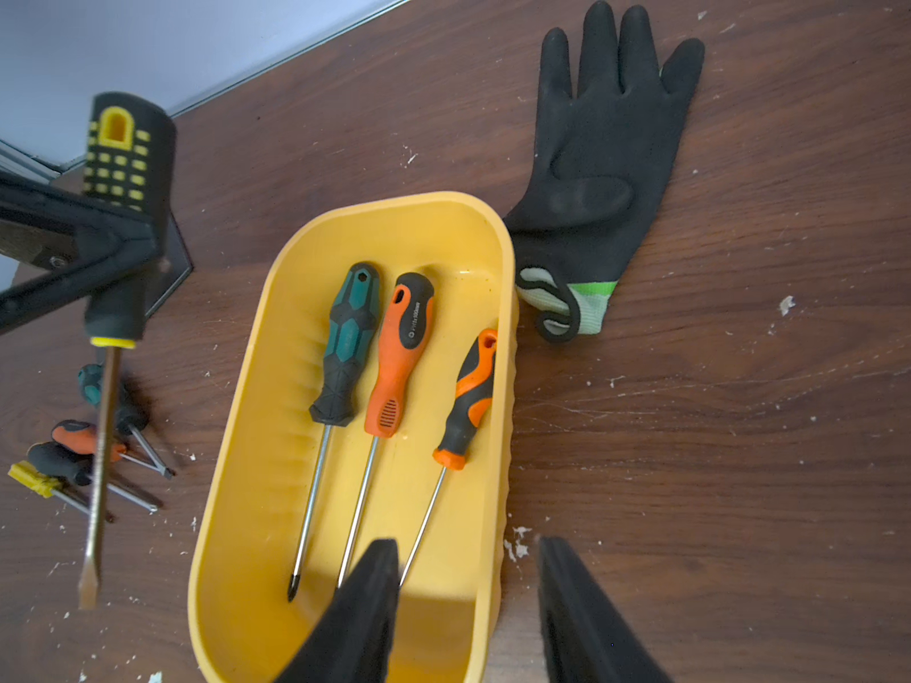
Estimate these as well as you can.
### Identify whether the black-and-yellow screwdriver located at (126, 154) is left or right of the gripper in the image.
Hmm, left.

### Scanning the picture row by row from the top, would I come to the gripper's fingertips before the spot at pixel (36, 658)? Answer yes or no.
Yes.

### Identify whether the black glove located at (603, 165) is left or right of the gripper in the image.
Hmm, right.

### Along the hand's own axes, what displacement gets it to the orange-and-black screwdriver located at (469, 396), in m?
You'd move 0.005m to the right, 0.037m down and 0.124m forward.

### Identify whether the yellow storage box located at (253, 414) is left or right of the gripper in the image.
Hmm, left.

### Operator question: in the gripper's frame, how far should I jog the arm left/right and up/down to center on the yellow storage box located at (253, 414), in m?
In the end effector's frame, pointing the fingers straight at the yellow storage box located at (253, 414) calls for a shift of 0.129m to the left and 0.054m down.

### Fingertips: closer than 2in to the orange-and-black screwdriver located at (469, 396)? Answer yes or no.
no

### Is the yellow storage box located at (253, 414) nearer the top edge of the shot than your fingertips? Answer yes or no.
Yes.

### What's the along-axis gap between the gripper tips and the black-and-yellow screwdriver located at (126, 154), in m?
0.106m ahead.

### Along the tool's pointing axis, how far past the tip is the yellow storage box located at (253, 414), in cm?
Around 13.0cm to go.

